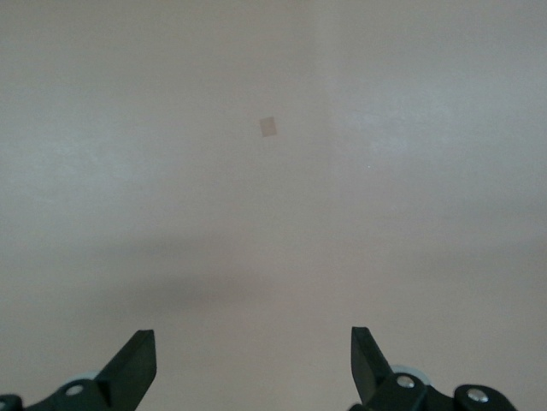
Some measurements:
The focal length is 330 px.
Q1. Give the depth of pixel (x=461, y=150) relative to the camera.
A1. About 53.9 cm.

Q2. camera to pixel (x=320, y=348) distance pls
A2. The camera is 57.4 cm from pixel (x=320, y=348).

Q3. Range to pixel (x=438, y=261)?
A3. It's 55.7 cm away.

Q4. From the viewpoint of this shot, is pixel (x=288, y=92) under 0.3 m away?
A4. no

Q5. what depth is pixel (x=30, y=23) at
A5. Its depth is about 52.8 cm.

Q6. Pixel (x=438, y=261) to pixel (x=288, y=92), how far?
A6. Approximately 37.7 cm.

